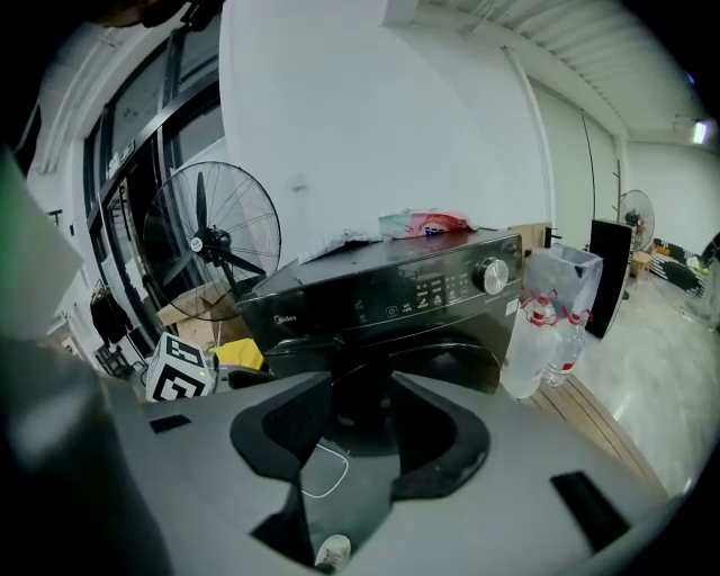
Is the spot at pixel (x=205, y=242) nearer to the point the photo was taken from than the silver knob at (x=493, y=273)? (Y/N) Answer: N
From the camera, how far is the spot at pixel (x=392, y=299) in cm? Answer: The camera is 27 centimetres from the spot at pixel (x=392, y=299).
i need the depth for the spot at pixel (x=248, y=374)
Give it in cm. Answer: That's 24 centimetres.
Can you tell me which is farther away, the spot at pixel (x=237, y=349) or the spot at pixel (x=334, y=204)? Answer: The spot at pixel (x=334, y=204) sits farther back.
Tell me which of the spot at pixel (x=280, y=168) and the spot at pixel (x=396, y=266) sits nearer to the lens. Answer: Pretty sure it's the spot at pixel (x=396, y=266).
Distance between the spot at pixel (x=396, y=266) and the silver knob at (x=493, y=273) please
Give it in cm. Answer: My estimate is 17 centimetres.
